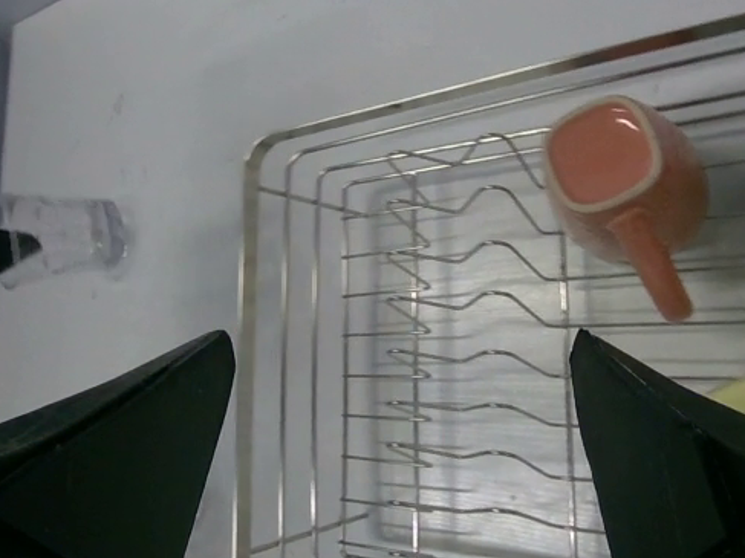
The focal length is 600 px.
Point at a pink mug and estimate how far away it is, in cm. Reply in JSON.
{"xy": [624, 175], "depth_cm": 26.0}
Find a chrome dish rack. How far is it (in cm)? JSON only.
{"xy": [416, 496], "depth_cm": 43.6}
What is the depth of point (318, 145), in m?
0.512
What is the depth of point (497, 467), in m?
0.409
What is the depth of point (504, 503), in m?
0.403
